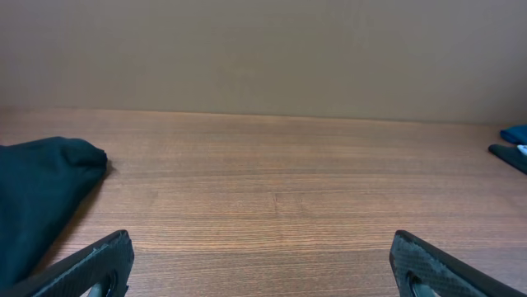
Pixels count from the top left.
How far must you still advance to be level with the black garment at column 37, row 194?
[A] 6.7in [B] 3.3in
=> [A] 6.7in
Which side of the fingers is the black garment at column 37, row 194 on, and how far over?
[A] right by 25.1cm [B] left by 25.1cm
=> [B] left by 25.1cm
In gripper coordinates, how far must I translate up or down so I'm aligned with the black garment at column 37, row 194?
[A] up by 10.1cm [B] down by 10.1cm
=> [B] down by 10.1cm
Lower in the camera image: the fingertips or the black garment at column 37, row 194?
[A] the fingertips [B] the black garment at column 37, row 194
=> [A] the fingertips
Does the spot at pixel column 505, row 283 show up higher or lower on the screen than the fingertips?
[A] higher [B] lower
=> [B] lower
